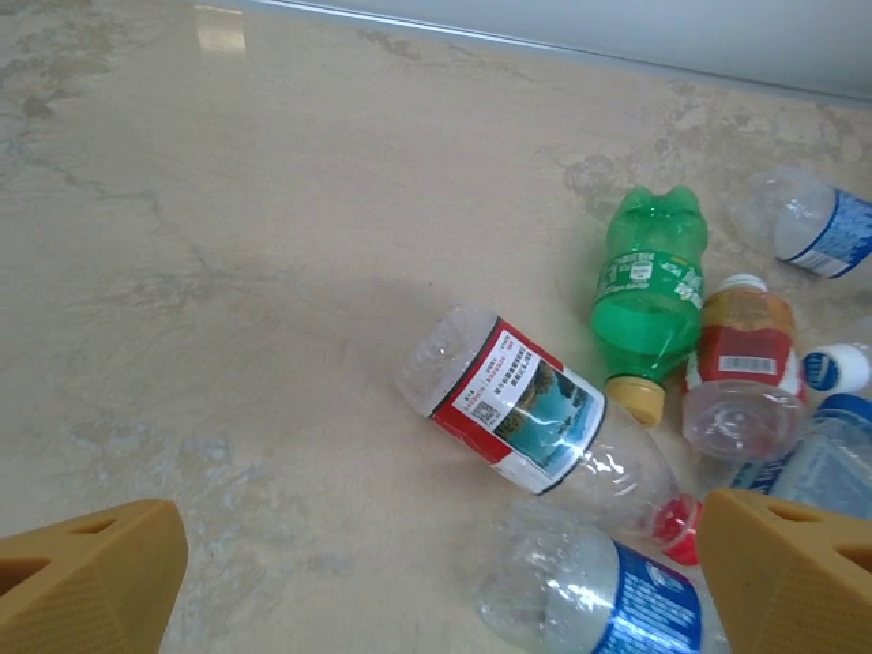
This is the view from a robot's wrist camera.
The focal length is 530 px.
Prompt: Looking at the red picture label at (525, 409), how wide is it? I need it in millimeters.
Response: ~63 mm

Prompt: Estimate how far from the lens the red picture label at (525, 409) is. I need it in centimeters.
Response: ~23.6 cm

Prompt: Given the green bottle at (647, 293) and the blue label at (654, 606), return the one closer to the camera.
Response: the blue label

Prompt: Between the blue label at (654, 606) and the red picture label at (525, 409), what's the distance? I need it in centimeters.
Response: ~9.5 cm

